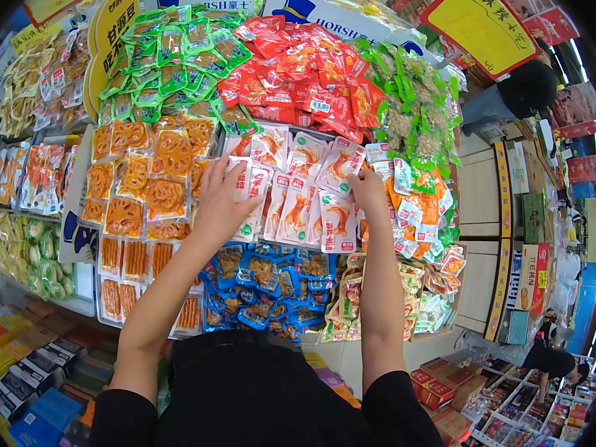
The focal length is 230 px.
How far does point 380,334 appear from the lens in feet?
1.079

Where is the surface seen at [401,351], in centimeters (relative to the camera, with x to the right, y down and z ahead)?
(16.8, 20.4, 30.0)

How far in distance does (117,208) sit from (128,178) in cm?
6.1

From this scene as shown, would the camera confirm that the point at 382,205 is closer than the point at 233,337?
Yes

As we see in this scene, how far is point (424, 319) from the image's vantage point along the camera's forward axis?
641 mm

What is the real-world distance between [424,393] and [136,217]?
226.4cm

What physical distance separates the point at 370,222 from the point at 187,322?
0.475 m

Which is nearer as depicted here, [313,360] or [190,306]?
[190,306]

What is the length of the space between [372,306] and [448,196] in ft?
1.281

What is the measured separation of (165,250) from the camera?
45.7cm

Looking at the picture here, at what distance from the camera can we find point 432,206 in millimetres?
498

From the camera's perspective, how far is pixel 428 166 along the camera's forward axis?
0.472 m

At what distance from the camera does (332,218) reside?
0.455 meters

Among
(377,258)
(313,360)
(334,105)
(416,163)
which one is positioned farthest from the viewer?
(313,360)

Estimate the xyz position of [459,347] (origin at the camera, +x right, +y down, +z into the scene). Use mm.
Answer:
(1959, 1445, 1943)

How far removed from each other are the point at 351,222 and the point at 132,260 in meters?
0.497

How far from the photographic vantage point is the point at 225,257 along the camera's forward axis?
0.462 m

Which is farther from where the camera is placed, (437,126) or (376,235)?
(437,126)

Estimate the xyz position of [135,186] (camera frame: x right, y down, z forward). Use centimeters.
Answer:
(-29.6, -7.1, 34.1)

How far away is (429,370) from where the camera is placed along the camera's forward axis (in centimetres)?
160.7

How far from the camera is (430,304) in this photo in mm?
660

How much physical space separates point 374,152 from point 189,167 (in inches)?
15.29

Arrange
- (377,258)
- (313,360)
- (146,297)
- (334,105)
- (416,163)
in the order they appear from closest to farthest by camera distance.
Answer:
(146,297) → (377,258) → (334,105) → (416,163) → (313,360)
